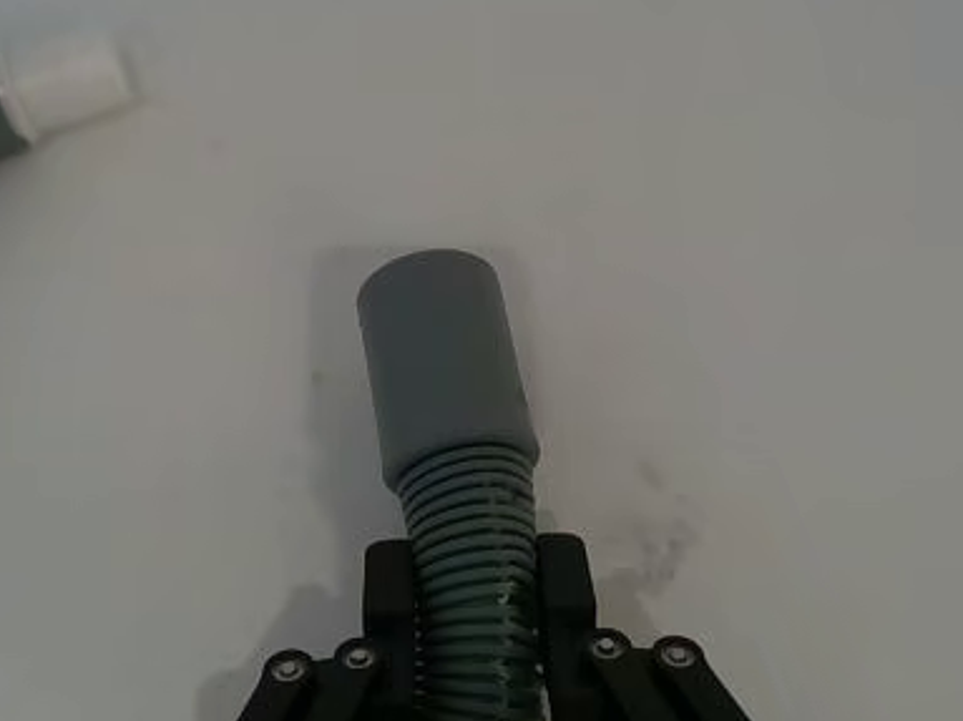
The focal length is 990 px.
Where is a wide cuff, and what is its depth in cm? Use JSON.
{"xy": [436, 350], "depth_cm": 17.1}
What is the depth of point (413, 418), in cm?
16.8
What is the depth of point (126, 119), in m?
0.23
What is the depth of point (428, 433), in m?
0.17
